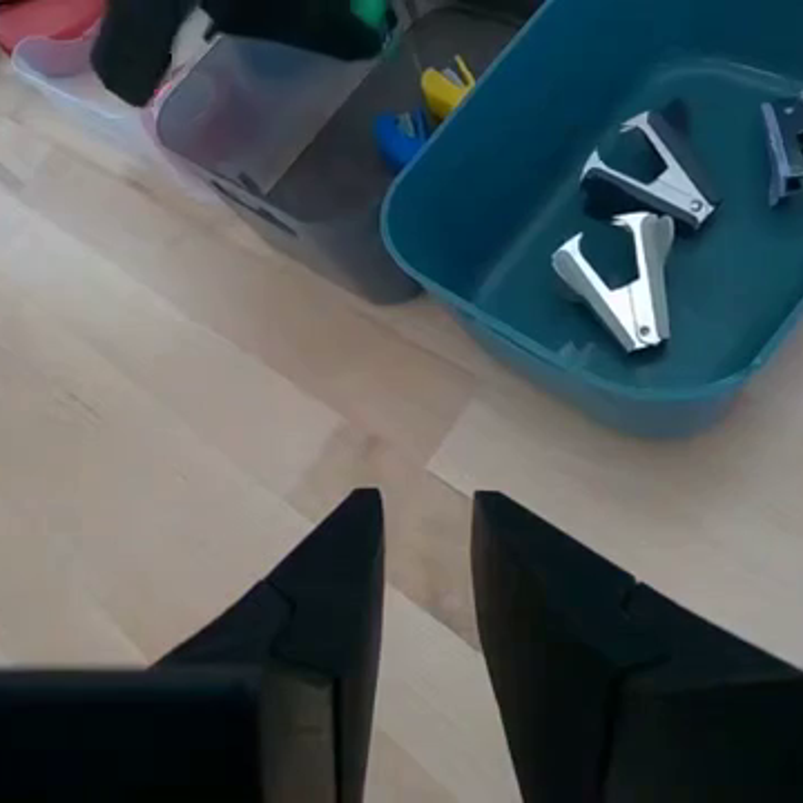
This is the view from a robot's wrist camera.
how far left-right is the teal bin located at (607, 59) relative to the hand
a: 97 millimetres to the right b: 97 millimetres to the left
a
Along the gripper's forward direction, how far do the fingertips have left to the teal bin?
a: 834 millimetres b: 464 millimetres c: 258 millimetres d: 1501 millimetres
c
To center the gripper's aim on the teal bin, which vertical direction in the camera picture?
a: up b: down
a
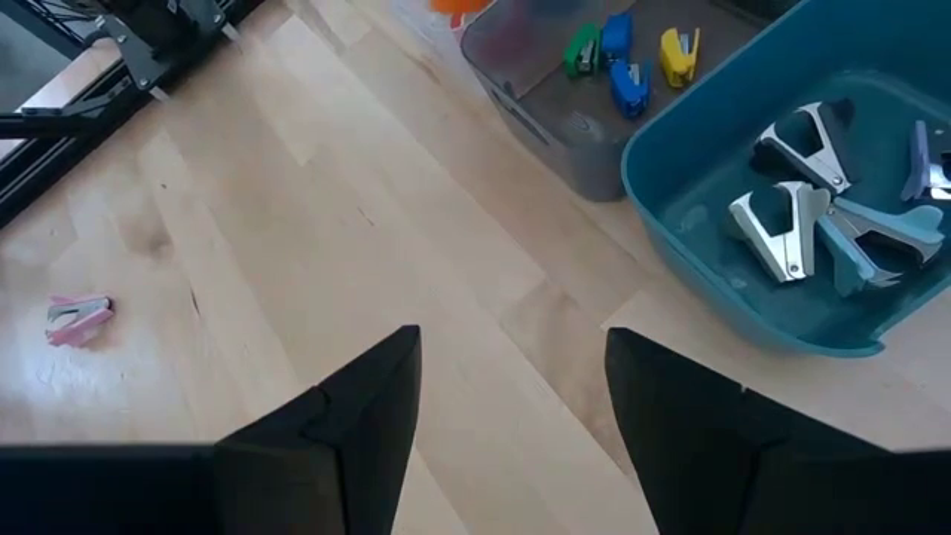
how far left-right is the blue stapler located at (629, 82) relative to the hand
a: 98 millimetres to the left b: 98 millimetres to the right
b
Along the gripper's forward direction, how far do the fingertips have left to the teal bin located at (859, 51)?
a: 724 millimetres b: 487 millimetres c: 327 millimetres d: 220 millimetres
d
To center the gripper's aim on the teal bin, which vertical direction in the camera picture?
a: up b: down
a
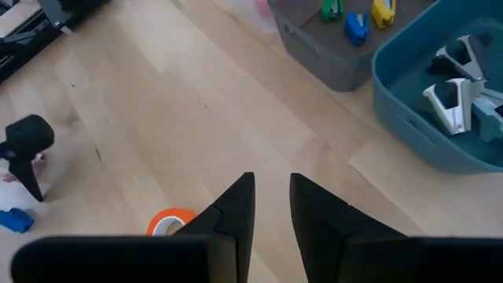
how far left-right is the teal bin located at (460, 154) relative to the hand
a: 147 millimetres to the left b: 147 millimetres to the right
b
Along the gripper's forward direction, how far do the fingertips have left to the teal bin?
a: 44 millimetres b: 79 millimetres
b
